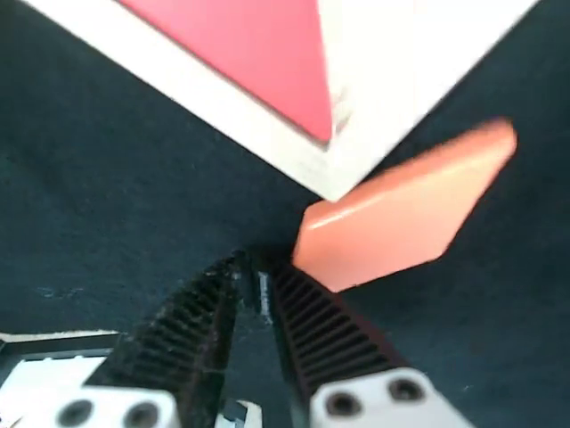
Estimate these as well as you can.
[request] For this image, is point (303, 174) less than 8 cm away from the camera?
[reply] No.
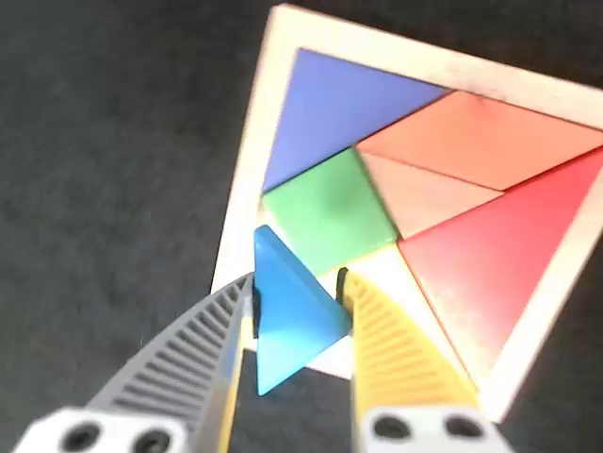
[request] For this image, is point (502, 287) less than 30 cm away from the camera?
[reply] Yes.
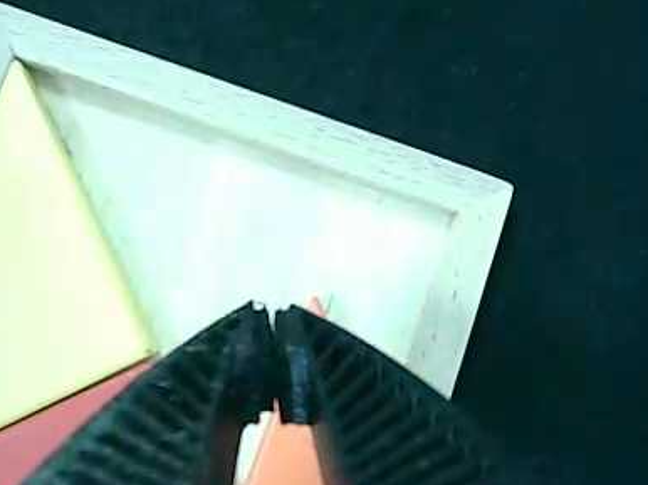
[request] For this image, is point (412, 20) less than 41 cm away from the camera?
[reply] Yes.
